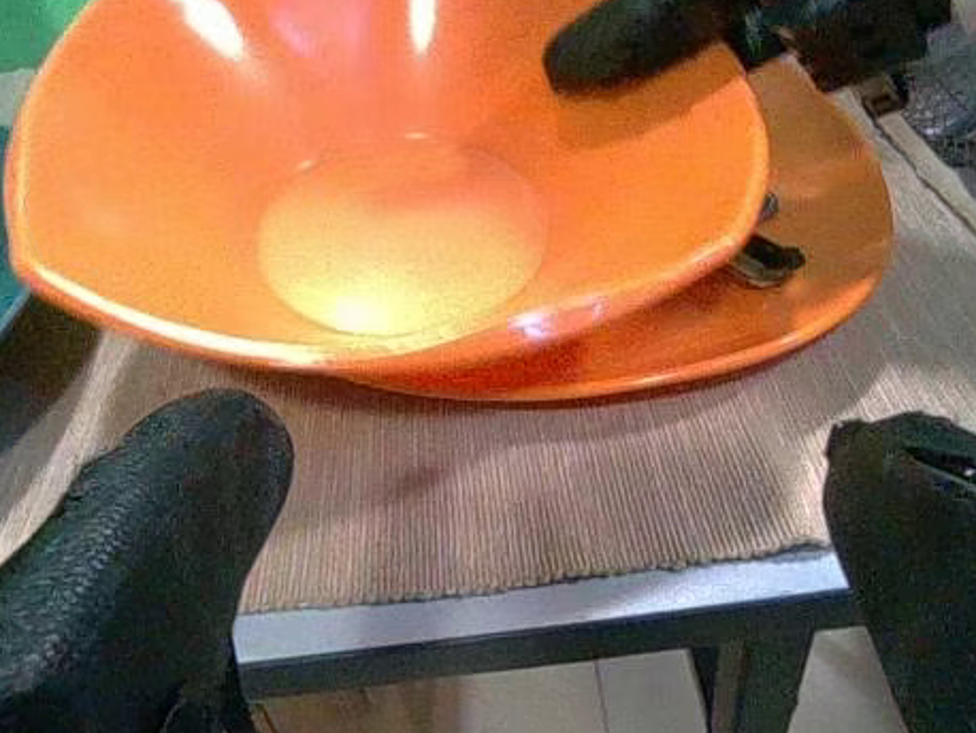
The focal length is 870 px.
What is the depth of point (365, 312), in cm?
23.3
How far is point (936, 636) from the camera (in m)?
0.078
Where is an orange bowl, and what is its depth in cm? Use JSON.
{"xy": [295, 150], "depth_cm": 27.9}
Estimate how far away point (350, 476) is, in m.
0.205
